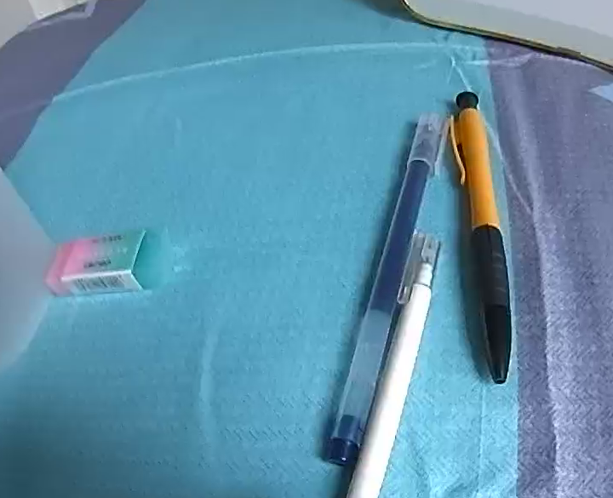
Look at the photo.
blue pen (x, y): column 386, row 293
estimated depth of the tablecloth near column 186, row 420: 14.3 centimeters
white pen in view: Y
